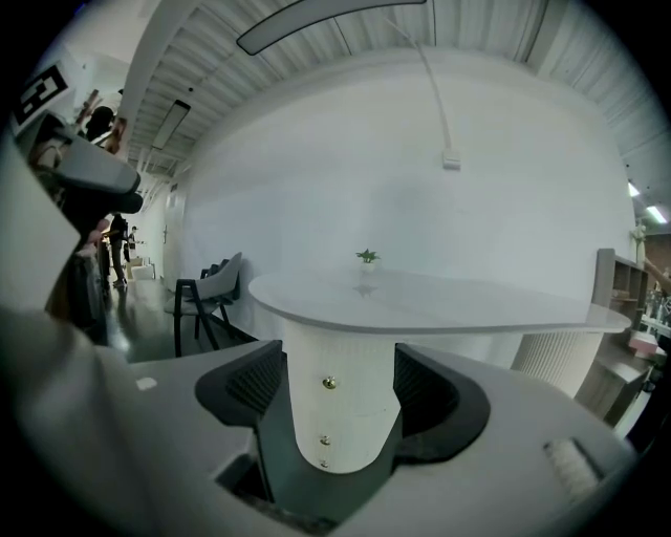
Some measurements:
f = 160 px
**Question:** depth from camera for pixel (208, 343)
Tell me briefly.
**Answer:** Roughly 102.6cm from the viewpoint.

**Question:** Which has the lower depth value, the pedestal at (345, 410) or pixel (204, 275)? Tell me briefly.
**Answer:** Should be the pedestal at (345, 410).

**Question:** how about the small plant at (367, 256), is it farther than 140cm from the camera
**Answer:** no

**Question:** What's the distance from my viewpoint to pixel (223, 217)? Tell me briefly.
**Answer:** Close to 123.0cm.

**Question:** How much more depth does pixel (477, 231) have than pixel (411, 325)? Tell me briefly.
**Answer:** 39.1cm farther.

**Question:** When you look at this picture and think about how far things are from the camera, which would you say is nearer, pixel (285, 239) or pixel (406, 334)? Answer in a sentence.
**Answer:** Pixel (406, 334) is in front.

